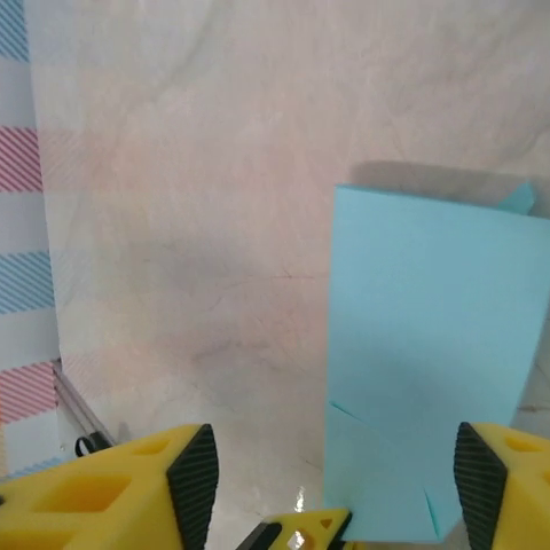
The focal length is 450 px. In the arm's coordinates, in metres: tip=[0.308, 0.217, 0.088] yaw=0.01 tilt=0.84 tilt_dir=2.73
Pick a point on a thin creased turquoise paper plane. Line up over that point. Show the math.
Thin creased turquoise paper plane: pixel (441, 289)
Where the gripper would land: (495, 362)
Gap right in the picture ≈ -0.019 m
Gap up in the picture ≈ 0.022 m
Picture right, in the arm's axes = (cos(yaw), sin(yaw)) = (cos(0.01), sin(0.01)) = (1.000, 0.010)
Picture up, in the arm's axes = (-sin(yaw), cos(yaw)) = (-0.010, 1.000)
Move = gap right · picture right + gap up · picture up = -0.019 · (1.000, 0.010) + 0.022 · (-0.010, 1.000) = (-0.019, 0.022) m
New position = tip + move = (0.308, 0.217) + (-0.019, 0.022) = (0.289, 0.239) m
Length of the move = √((-0.019)² + 0.022²) = 0.029 m
Lined up already (within 0.02 m)? 0.029 ≥ 0.02, so no
